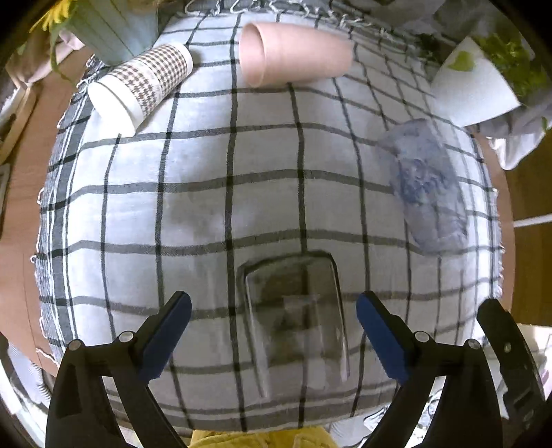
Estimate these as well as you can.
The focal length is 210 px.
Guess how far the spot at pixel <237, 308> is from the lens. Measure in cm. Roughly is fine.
Approx. 16 cm
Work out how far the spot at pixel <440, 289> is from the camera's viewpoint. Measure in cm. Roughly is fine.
Approx. 19 cm
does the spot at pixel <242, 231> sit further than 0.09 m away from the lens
Yep
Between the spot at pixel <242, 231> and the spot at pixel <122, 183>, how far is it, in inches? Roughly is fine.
Approx. 5 in
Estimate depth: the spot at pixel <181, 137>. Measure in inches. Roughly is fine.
Approx. 7 in
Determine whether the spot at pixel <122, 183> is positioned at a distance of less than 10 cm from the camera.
Nope
